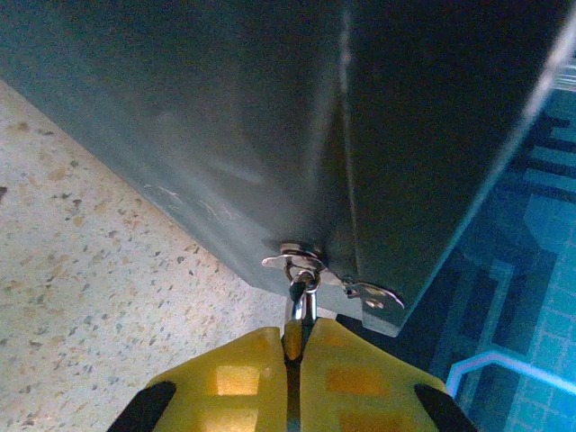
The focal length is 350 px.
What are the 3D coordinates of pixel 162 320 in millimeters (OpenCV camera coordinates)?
(-51, 43, 141)

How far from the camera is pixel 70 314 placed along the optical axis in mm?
99

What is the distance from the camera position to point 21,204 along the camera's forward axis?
7.8cm

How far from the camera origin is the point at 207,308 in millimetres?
172

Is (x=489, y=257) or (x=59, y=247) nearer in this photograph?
(x=59, y=247)

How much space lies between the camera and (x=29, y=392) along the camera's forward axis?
0.312 ft

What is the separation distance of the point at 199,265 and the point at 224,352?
0.275 feet

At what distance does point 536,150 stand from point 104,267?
2.372 feet

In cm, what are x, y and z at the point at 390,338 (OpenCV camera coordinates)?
(18.2, 22.0, 62.1)

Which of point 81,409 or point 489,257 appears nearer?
point 81,409

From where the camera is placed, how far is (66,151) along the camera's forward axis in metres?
0.08

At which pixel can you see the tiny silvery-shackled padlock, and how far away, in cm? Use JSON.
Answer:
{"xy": [301, 305], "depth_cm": 9.7}

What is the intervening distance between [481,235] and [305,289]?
613 millimetres

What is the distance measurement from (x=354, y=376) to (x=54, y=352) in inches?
3.34

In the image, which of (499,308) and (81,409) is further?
(499,308)

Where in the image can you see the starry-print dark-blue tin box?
[271, 135]

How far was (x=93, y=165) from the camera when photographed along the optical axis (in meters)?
0.09

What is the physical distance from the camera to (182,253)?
0.456 ft

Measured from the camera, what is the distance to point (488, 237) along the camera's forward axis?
609 mm
